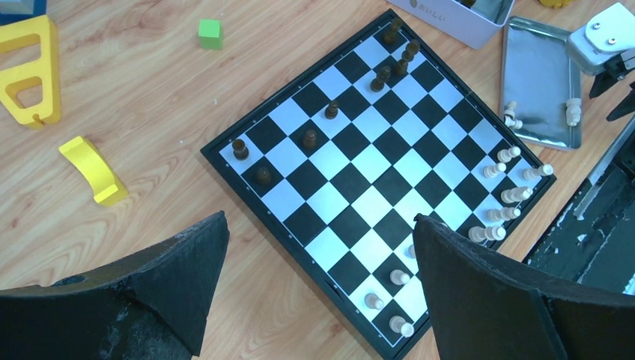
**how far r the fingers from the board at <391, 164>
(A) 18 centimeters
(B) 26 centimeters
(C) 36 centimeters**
B

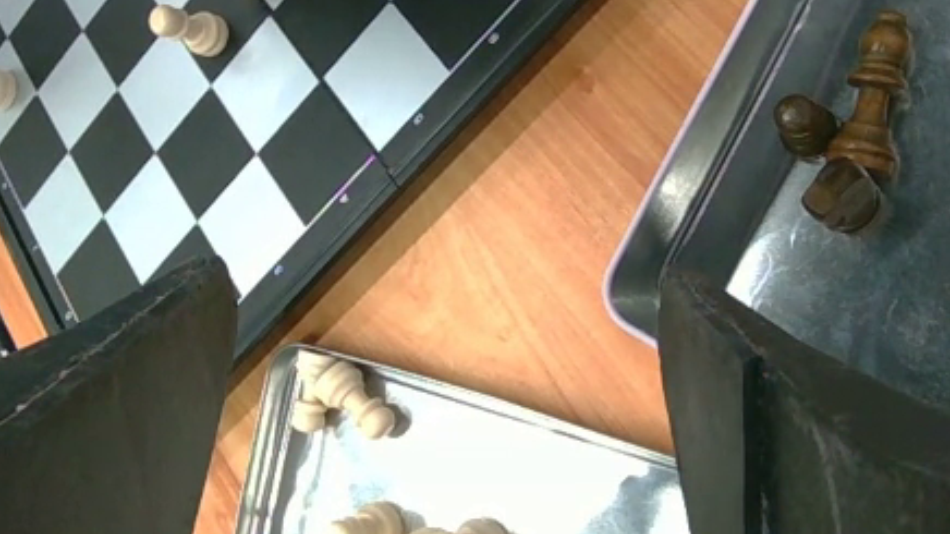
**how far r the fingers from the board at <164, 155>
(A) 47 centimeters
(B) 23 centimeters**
B

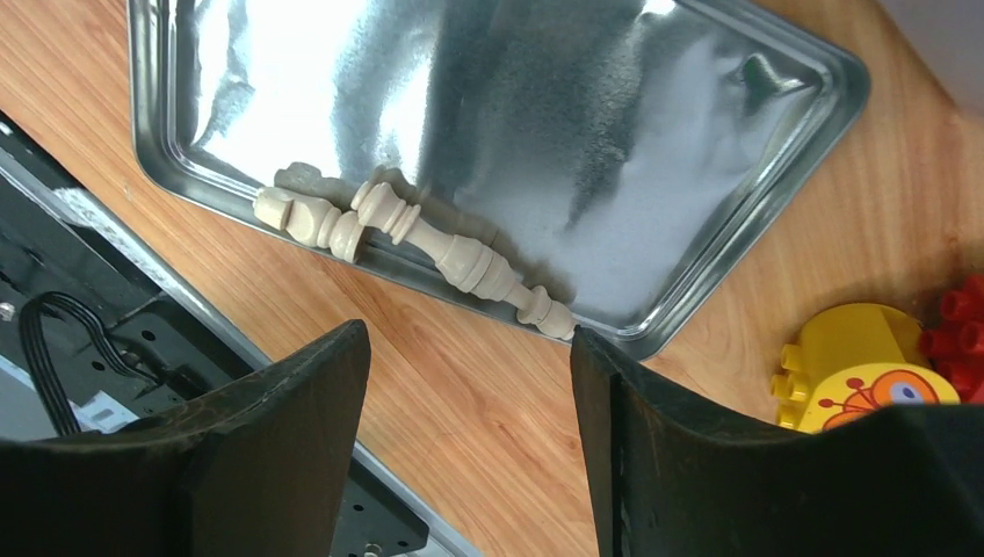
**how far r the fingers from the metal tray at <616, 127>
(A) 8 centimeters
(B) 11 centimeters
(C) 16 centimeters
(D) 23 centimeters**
A

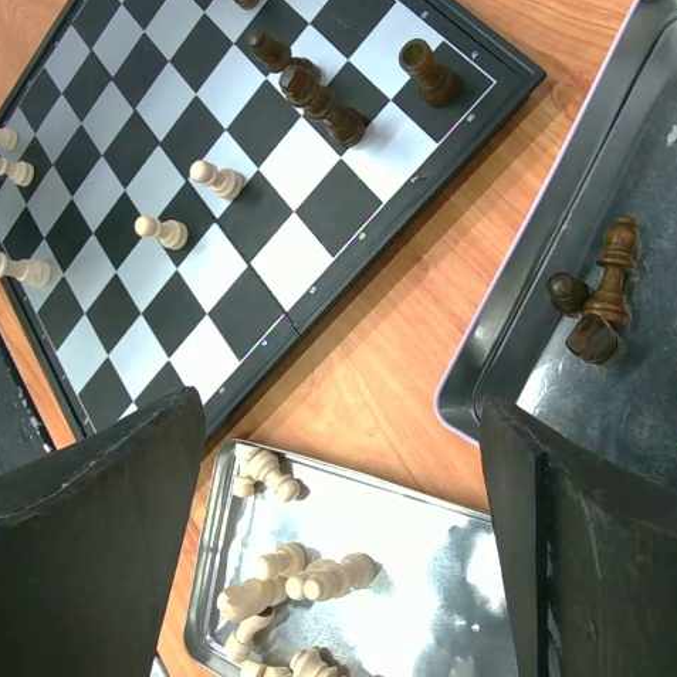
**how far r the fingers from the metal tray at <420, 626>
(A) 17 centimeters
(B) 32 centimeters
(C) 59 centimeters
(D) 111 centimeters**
A

